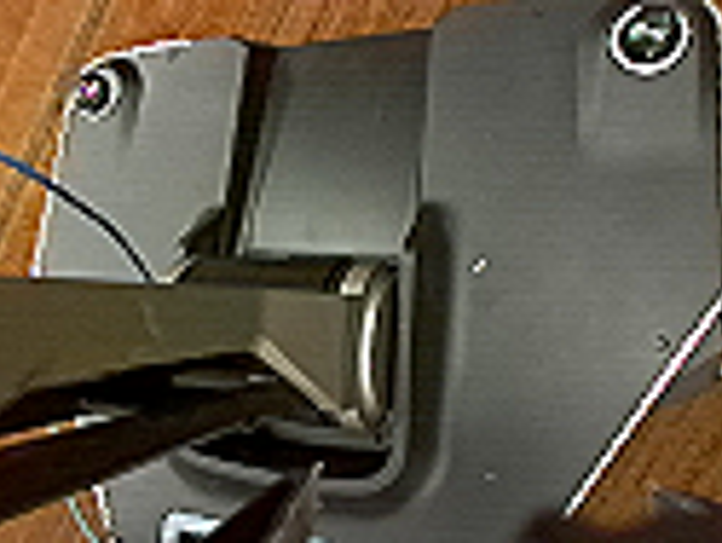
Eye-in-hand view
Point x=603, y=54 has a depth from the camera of 0.39 metres.
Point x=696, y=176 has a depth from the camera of 0.36 metres.
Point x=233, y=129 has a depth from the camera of 0.51 metres.
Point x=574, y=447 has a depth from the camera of 0.36 metres.
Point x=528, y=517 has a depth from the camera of 0.36 metres.
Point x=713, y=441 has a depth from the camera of 0.56 metres.
